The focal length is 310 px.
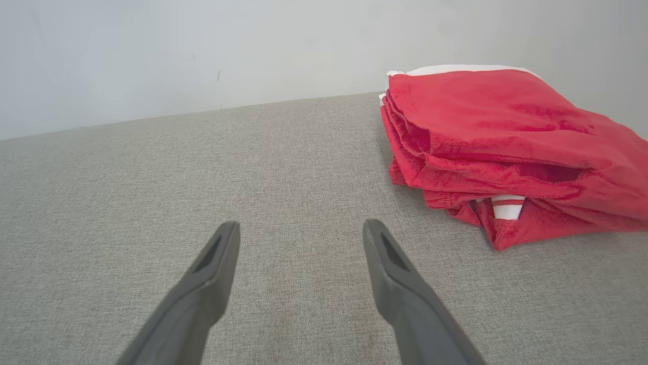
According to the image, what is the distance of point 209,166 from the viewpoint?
30.3 centimetres

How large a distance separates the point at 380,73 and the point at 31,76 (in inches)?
24.95

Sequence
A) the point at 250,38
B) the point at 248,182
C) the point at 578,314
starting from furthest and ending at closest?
1. the point at 250,38
2. the point at 248,182
3. the point at 578,314

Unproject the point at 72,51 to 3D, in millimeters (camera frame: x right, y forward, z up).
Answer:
(-436, 534, 228)

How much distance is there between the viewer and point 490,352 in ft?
0.53

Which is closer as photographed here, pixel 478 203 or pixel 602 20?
pixel 478 203

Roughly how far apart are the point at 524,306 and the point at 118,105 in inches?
27.41

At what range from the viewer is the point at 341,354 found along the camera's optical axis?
0.535ft

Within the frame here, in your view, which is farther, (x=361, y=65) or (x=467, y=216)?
(x=361, y=65)

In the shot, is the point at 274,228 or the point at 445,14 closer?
the point at 274,228

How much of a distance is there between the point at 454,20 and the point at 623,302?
51.5 cm

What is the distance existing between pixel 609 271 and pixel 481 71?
19.1 centimetres

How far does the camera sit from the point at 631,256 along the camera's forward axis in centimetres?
20.5

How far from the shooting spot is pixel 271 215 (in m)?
0.24

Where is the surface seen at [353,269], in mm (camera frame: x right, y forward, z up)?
(20, 203, -58)

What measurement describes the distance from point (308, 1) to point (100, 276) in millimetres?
499

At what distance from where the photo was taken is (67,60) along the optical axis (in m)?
0.54

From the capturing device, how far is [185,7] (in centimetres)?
51.8

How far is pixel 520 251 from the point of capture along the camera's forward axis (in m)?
0.21

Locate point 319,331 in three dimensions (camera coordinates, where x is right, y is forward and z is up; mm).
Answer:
(-3, 173, -88)

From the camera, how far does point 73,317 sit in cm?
18.3

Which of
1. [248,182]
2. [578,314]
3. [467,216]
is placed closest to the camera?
[578,314]

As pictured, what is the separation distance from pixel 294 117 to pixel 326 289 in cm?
24.7
